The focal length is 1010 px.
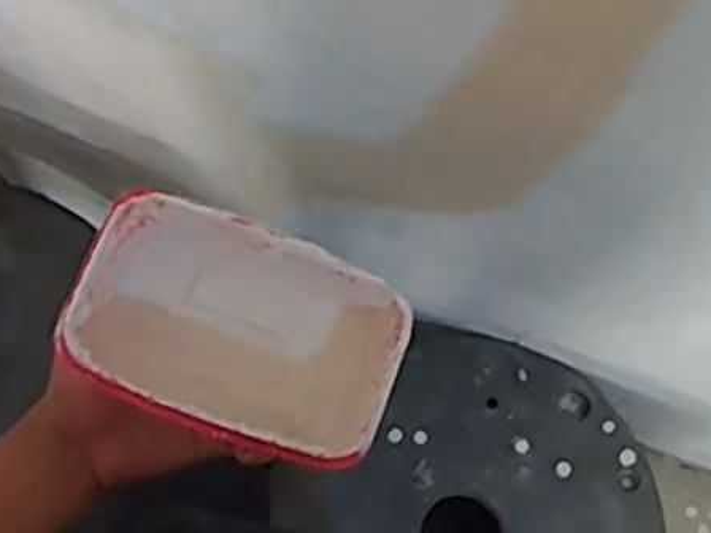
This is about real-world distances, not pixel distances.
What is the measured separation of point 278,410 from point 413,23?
257 millimetres

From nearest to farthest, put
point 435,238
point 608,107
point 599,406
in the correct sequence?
1. point 608,107
2. point 435,238
3. point 599,406

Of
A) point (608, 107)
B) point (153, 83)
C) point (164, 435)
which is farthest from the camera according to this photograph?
point (153, 83)

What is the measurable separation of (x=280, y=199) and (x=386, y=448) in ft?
1.213

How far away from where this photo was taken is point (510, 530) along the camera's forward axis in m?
1.228

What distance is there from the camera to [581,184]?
89.6cm

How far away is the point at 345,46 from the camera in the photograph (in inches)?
27.39

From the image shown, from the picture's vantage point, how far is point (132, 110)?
0.998 m

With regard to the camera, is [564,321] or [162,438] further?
[564,321]

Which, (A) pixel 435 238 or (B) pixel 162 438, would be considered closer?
(B) pixel 162 438

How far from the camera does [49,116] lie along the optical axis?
1098 millimetres

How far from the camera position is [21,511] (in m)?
0.535

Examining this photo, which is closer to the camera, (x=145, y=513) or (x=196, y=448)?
(x=196, y=448)

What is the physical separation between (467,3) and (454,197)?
317 millimetres

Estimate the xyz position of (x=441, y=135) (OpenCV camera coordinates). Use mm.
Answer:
(66, -100, 773)

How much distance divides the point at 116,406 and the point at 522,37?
0.323 meters

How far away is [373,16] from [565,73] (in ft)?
0.417

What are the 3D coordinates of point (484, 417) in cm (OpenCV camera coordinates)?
(16.1, 18.9, 126.1)

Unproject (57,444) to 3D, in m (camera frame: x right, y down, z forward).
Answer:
(-0.158, 0.095, 0.546)

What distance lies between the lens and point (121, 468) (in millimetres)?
560

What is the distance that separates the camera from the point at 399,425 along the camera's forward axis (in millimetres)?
1251

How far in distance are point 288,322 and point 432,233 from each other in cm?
48.1

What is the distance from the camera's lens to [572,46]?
0.607m
